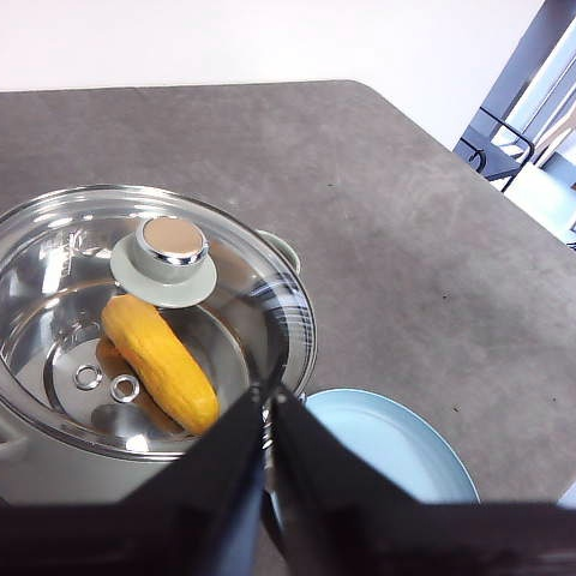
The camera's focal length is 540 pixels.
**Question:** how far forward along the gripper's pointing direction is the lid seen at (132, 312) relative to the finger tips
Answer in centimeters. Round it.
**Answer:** 28 centimeters along the approach axis.

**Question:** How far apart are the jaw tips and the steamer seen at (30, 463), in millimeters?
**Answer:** roughly 234 millimeters

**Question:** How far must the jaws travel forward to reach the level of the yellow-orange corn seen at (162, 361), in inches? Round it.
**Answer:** 10 inches in the pointing direction.

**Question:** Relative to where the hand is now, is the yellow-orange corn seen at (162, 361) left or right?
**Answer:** Left!

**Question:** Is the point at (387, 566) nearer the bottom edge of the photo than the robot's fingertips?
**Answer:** Yes.

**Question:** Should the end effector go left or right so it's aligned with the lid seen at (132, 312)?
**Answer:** Left, no doubt.

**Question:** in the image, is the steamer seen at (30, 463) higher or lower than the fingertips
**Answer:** In the image, the steamer seen at (30, 463) appears lower than the fingertips.

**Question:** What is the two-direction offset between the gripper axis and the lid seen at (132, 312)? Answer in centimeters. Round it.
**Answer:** To center the lid seen at (132, 312) on the tool axis, the gripper moves 11 centimeters to the left and 9 centimeters down.

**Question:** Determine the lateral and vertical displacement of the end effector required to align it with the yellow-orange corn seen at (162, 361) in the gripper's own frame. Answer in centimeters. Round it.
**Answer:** The gripper should go 8 centimeters to the left and 12 centimeters down.

